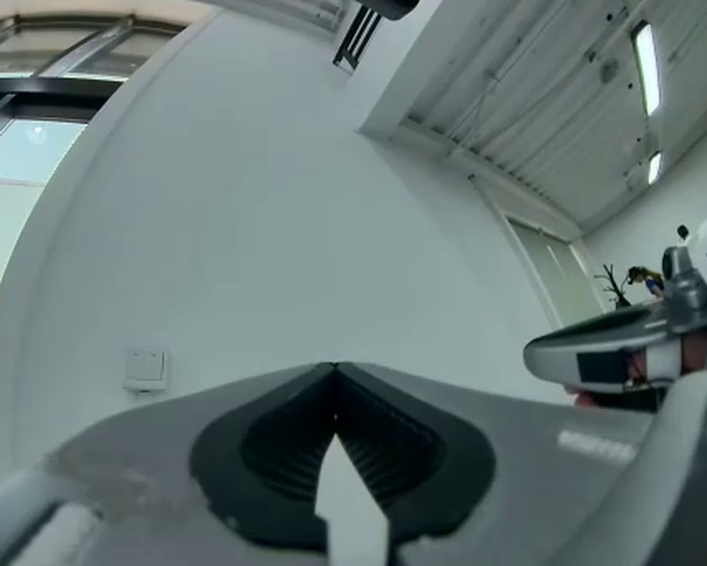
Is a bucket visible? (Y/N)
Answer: N
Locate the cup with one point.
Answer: I'd need a view that shows the cup, and this one doesn't.
